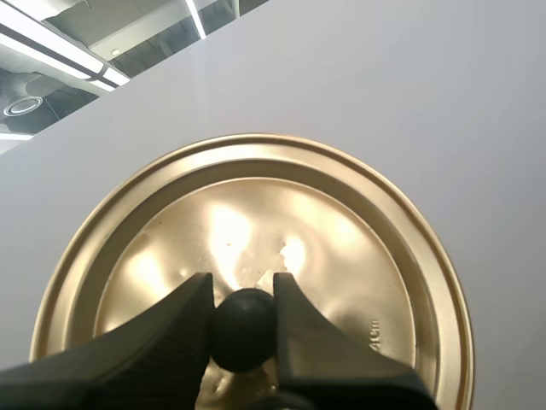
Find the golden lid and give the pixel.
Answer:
(350, 248)

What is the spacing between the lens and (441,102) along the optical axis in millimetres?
232

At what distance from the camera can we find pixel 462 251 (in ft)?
0.64

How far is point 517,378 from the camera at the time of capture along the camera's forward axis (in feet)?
0.56

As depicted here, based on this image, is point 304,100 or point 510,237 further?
point 304,100

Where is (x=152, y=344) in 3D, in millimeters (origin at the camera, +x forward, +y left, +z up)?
(73, 28, -32)

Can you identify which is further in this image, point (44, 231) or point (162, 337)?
point (44, 231)

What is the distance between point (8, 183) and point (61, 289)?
140 mm

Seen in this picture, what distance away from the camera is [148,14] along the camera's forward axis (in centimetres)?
62.2

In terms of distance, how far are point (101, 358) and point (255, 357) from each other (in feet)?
0.21

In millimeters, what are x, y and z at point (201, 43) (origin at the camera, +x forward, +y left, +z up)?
(264, 62, 127)

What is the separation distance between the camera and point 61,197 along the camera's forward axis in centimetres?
22.7

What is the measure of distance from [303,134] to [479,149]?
0.12m

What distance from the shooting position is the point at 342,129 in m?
0.23

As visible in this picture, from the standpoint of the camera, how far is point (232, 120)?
23.8cm

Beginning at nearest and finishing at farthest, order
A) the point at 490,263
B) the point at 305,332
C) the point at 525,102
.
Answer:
the point at 305,332, the point at 490,263, the point at 525,102

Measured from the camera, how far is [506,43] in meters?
0.24

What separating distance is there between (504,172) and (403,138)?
6.6 centimetres
